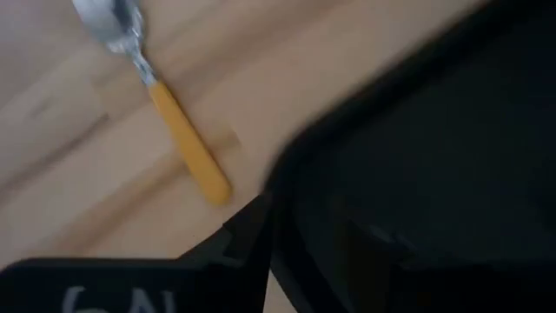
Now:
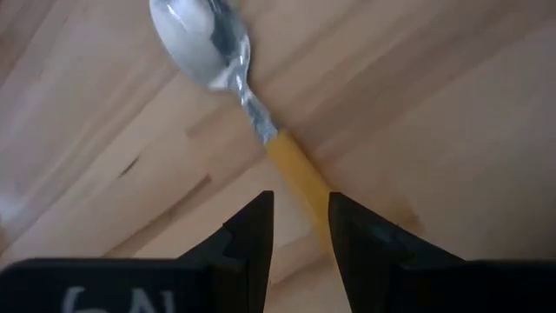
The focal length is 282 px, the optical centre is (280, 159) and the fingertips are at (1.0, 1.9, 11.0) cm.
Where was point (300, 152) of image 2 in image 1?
[171, 98]
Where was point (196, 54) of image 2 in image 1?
[102, 21]
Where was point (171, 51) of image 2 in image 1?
[83, 18]
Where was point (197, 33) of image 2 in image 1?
[103, 5]
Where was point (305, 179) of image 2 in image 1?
[173, 117]
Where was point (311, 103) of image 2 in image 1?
[181, 65]
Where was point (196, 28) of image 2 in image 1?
[102, 2]
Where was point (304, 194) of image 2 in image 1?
[169, 126]
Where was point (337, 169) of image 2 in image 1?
[195, 108]
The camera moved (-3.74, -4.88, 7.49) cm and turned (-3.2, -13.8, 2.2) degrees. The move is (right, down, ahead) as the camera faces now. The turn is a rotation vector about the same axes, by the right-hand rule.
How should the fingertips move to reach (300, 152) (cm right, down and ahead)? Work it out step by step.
Match in image 1: (171, 98)
Lens distortion: small
Without the rotation = (171, 98) rotated by (3.2, 13.8, -2.2) degrees = (240, 88)
Parallax in y = 88 − 152 = -64 px
Pixels from centre = 88 − 159 = -71 px
Depth = (focal length × move down − pixels from centre × move ahead) / parallax = (282 × (-4.88) − (-71) × 7.49) / (-64) = (-1376.16 − (-531.79)) / (-64) = -844.37 / (-64) = 13.2 cm
Right of the camera = (x − centre x) × depth / focal length = (300 − 280) × 13.2 / 282 = 0.9 cm
Down from the camera = (y − centre y) × depth / focal length = (152 − 159) × 13.2 / 282 = -0.3 cm
From the fingertips = (right, down, depth) − fingertips = (0.9, -0.3, 13.2) − (1.0, 1.9, 11.0) = (-0.1, -2.2, 2.2) cm
Between the fingers? no
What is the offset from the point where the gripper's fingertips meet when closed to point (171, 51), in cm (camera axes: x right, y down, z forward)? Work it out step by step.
Match in image 1: (83, 18)
Lens distortion: small
Without the rotation = (83, 18) rotated by (3.2, 13.8, -2.2) degrees = (163, 23)
Parallax in y = 23 − 51 = -28 px
Pixels from centre = 23 − 159 = -136 px
Depth = (focal length × move down − pixels from centre × move ahead) / parallax = (282 × (-4.88) − (-136) × 7.49) / (-28) = (-1376.16 − (-1018.64)) / (-28) = -357.52 / (-28) = 12.8 cm
Right of the camera = (x − centre x) × depth / focal length = (171 − 280) × 12.8 / 282 = -4.9 cm
Down from the camera = (y − centre y) × depth / focal length = (51 − 159) × 12.8 / 282 = -4.9 cm
From the fingertips = (right, down, depth) − fingertips = (-4.9, -4.9, 12.8) − (1.0, 1.9, 11.0) = (-5.9, -6.8, 1.8) cm
Between the fingers? no
